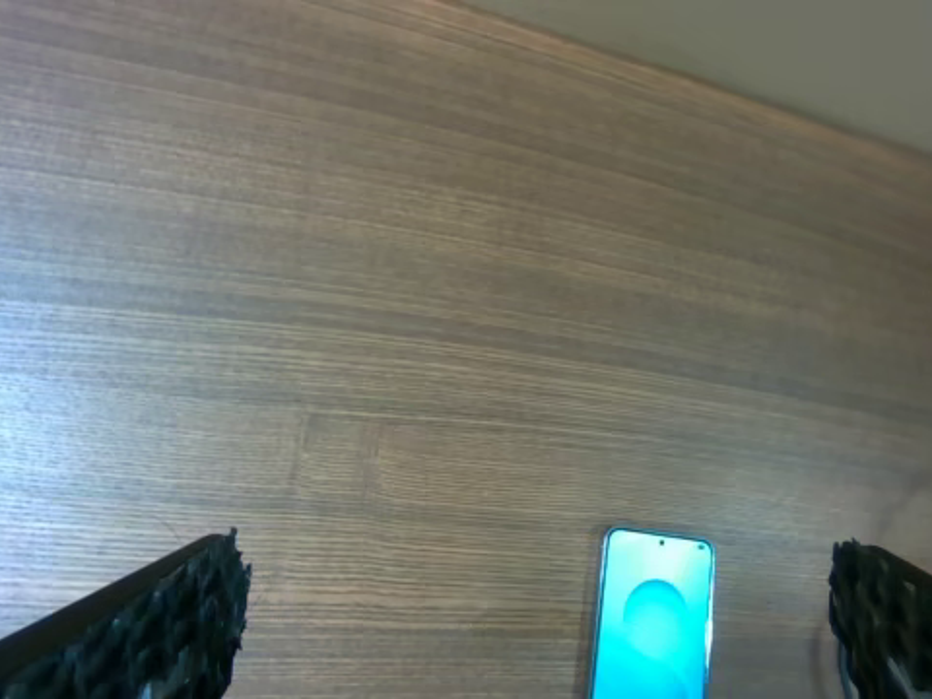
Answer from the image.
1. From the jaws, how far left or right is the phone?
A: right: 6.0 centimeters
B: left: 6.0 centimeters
A
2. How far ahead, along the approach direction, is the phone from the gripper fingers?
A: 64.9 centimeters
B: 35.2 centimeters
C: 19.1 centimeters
C
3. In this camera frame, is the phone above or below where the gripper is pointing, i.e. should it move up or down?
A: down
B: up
A
